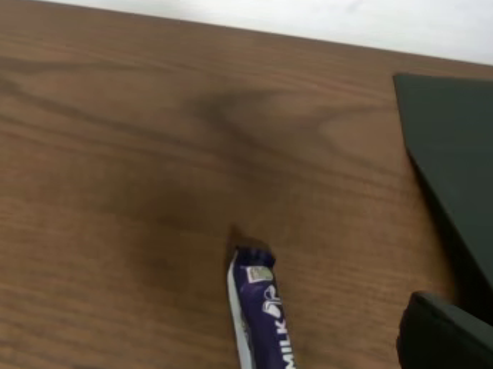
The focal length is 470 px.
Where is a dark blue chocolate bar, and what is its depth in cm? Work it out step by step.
Location: (260, 328)
Endpoints: (236, 332), (286, 325)
Size in the image = √((286 − 236)² + (332 − 325)²) = 50 px
Physical size ≈ 3.4 cm
Depth = focal length × physical size ÷ size in the image = 470 × 3.4 ÷ 50 = 32.0 cm
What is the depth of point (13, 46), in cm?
43.2
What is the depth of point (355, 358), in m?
0.307
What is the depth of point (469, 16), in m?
0.438
